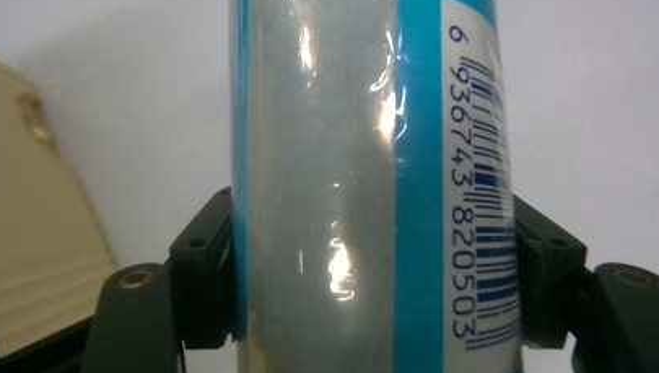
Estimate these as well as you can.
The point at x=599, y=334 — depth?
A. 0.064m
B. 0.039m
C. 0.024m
A. 0.064m
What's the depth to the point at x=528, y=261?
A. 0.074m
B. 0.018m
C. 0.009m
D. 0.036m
A. 0.074m
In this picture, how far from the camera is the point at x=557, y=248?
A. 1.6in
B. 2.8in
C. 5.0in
B. 2.8in
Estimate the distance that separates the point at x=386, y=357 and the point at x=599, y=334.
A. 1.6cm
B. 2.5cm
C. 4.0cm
C. 4.0cm
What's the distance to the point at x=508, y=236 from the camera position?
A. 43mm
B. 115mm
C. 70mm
C. 70mm
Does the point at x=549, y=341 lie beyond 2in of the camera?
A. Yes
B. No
A. Yes
